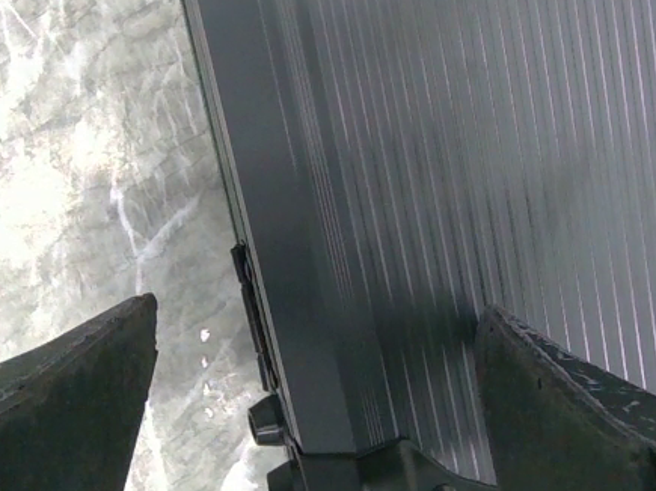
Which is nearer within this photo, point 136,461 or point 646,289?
point 646,289

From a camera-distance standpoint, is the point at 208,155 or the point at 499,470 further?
the point at 208,155

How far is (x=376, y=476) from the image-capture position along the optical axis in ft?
0.491

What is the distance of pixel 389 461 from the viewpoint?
0.150 metres

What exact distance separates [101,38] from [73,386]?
147 millimetres

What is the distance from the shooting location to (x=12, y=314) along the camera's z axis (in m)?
0.221

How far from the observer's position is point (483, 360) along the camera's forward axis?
0.141 m

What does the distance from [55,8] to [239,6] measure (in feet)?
0.367

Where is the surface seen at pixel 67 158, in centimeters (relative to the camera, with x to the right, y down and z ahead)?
(-8.7, -2.9, 21.8)

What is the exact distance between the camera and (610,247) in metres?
0.159

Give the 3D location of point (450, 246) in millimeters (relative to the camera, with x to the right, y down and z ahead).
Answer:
(28, 0, 148)

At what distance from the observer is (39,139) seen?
215 mm

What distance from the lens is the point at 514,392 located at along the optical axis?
11.6 centimetres

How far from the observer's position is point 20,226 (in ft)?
0.714

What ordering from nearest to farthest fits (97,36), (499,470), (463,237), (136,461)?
(499,470)
(463,237)
(97,36)
(136,461)

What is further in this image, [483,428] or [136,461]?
[136,461]

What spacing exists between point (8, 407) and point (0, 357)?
0.155m

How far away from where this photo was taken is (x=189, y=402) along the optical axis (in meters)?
0.239

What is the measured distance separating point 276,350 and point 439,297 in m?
0.039

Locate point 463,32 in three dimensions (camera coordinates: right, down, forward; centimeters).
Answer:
(3.0, -4.7, 14.2)

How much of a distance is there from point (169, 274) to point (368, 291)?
10.9 centimetres

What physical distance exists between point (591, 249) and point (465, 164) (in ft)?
0.132

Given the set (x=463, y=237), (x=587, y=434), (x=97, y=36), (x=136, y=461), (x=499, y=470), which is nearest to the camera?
(x=587, y=434)
